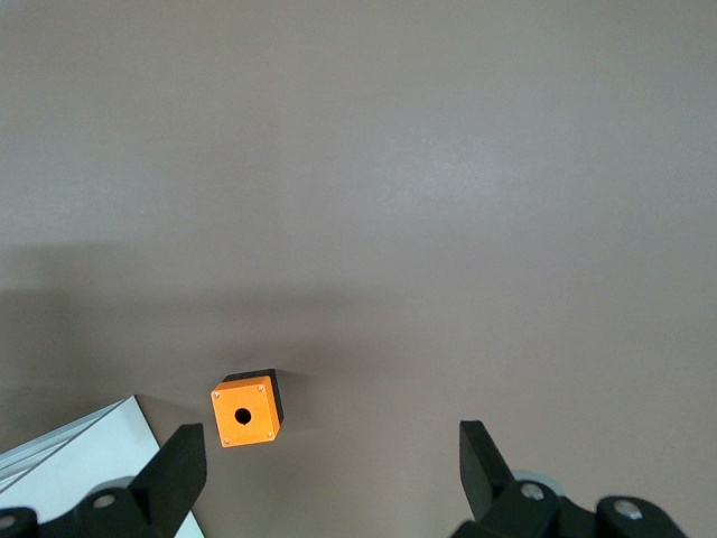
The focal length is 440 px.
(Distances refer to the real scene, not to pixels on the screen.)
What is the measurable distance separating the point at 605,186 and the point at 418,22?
0.327 m

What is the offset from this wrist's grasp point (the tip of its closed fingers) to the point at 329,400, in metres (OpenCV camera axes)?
(-0.034, 0.126, 0.456)

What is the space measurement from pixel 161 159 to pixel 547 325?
0.577m

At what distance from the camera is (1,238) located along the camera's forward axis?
607 mm

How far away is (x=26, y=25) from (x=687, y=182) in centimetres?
90.3

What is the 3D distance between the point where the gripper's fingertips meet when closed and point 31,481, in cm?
42.6

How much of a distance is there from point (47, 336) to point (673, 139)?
2.977 feet

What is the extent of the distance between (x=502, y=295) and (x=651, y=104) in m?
0.313

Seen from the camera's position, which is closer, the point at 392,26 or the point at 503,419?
the point at 392,26

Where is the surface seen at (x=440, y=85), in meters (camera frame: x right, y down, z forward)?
(0.104, -0.243, 0.566)

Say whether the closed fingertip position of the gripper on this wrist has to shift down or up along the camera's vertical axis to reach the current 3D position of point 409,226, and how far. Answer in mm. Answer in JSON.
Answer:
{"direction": "up", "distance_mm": 119}

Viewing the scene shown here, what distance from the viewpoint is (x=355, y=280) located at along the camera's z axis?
59.9 cm

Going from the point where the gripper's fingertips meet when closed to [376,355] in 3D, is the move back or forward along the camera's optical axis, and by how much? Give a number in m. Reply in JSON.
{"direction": "forward", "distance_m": 0.446}

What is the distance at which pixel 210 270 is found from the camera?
23.78 inches

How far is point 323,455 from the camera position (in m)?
0.630

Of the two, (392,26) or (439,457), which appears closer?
(392,26)

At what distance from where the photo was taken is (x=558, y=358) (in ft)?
1.976

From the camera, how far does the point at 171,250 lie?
1.977 feet

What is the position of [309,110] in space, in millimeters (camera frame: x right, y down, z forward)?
(-68, -213, 575)

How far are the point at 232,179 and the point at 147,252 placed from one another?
0.522 ft

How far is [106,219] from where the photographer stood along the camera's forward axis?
1.969 feet

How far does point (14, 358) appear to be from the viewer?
2.054 ft

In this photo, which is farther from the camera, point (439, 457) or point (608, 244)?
point (439, 457)

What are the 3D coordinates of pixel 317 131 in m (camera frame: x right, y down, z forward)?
(-0.058, -0.186, 0.578)

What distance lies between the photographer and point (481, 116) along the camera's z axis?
569mm
